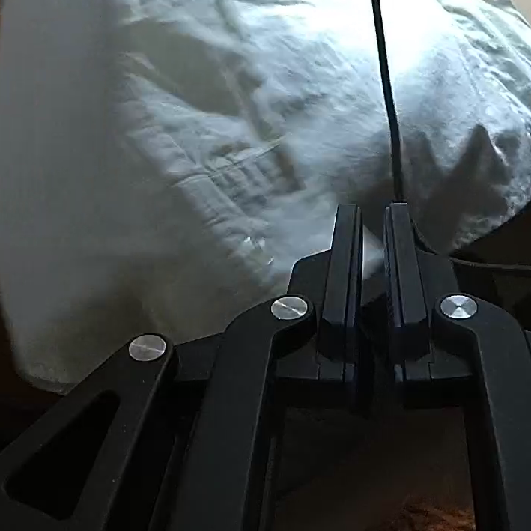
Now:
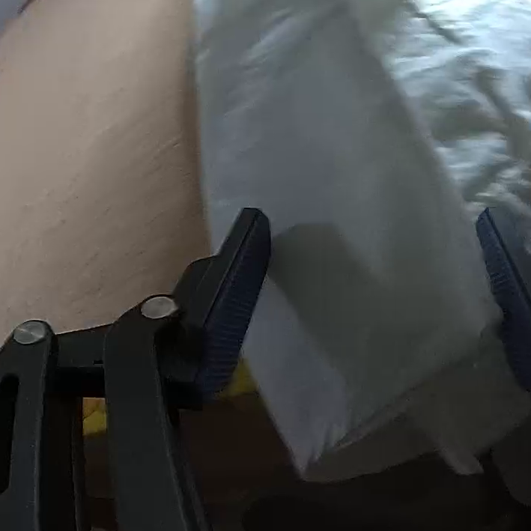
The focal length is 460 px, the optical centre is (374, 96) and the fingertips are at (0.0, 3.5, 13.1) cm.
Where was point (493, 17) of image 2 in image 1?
[262, 40]
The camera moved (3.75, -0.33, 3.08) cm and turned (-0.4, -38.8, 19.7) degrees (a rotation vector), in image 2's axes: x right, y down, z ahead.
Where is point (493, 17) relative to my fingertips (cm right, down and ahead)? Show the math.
In image 1: (262, 40)
Lens distortion: too large to triangulate
Estimated depth ≈ 16.6 cm
Right of the camera = (x - centre x) × depth / focal length = (493 - 374) × 16.6 / 460 = 4.3 cm
Down from the camera = (y - centre y) × depth / focal length = (17 - 96) × 16.6 / 460 = -2.9 cm
Offset = (right, down, depth) - fingertips = (4.3, -2.9, 16.6) - (0.0, 3.5, 13.1) = (4.3, -6.4, 3.5) cm
Between the fingers? no
